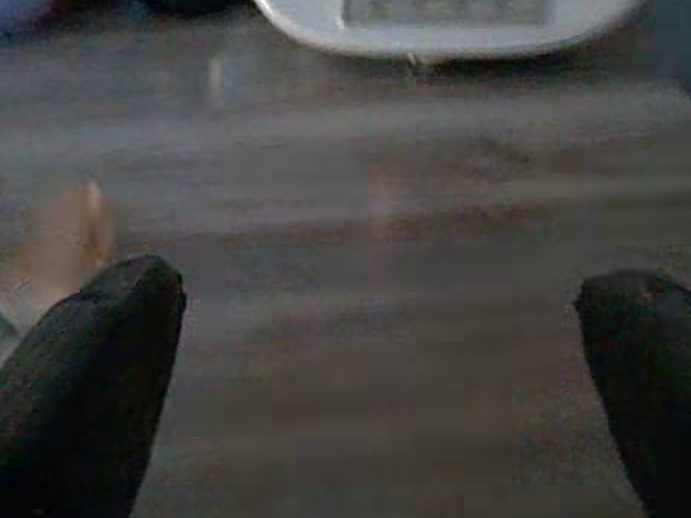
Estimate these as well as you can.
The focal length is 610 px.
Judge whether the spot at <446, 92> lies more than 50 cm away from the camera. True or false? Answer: False.
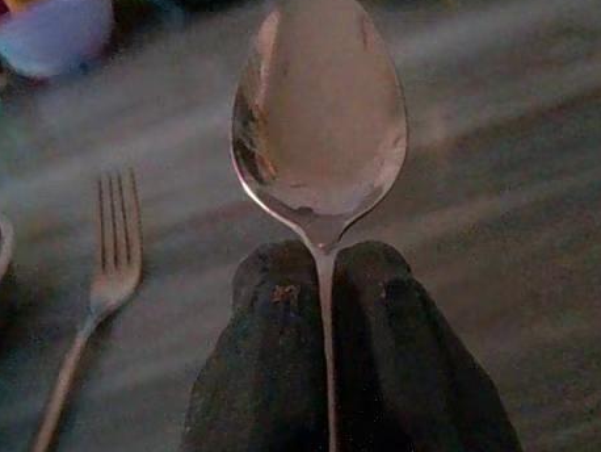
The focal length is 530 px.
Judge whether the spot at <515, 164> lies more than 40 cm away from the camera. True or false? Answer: False.
